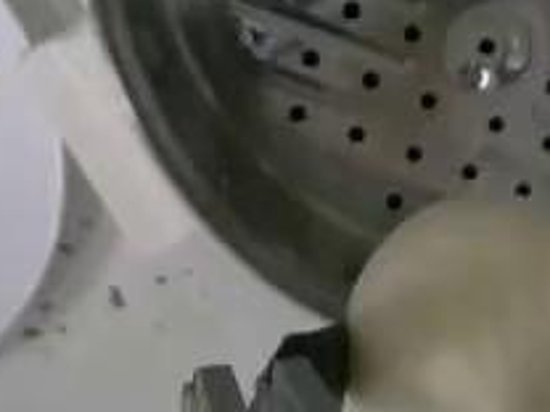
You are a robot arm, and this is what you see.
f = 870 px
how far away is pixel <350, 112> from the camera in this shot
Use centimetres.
32.1 centimetres

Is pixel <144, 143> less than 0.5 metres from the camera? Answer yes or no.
yes

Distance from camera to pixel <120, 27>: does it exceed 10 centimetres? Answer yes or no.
yes

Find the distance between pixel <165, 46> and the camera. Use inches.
10.9 inches

